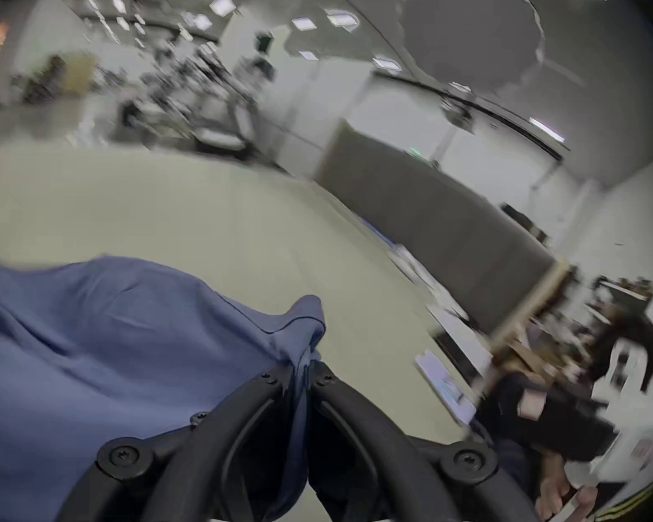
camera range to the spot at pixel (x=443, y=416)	29.7 centimetres
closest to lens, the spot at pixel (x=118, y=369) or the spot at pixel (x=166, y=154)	the spot at pixel (x=118, y=369)
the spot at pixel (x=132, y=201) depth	32.8 centimetres
